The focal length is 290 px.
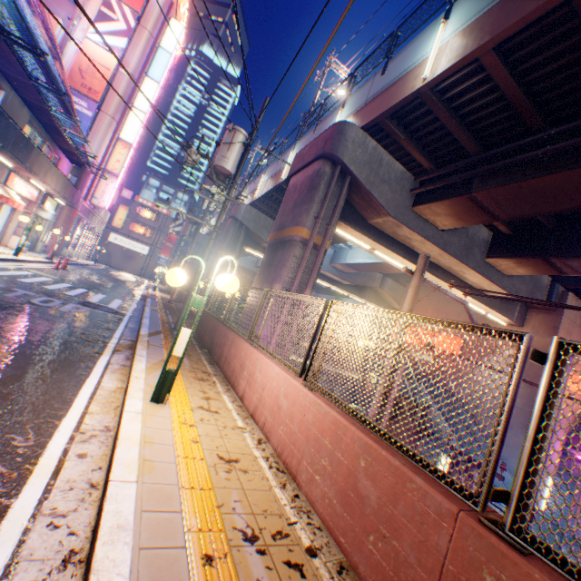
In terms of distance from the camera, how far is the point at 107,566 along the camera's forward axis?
1804 millimetres

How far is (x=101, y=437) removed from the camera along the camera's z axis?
3359 millimetres

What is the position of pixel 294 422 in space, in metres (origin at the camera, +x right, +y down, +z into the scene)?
(0.05, 1.75, 3.86)

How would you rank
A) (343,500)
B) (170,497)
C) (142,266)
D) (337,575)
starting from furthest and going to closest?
(142,266), (343,500), (170,497), (337,575)

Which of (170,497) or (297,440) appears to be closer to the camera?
(170,497)

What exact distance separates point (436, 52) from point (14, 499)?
12.0 m

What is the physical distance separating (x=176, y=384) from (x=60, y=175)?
754 inches

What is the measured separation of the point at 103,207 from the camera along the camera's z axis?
28047 mm

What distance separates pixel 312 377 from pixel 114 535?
241 centimetres

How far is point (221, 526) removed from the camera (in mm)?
2418

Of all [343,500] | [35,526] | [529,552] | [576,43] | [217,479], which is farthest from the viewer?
[576,43]

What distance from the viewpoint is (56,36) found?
22609 millimetres

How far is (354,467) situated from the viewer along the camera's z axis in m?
2.78

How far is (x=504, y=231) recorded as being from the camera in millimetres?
13586

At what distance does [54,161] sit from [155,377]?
25.3 meters

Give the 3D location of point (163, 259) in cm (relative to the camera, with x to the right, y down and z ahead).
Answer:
(-2324, -575, 5331)

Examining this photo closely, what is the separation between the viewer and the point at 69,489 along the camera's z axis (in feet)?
8.21

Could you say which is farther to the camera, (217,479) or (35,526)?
(217,479)

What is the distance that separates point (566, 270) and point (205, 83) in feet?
307

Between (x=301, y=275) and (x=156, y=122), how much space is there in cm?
8482

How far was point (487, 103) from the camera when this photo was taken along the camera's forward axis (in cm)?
842

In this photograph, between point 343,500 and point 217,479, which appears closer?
point 343,500

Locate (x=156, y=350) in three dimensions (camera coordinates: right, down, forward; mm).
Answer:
(-3248, 1464, 7047)
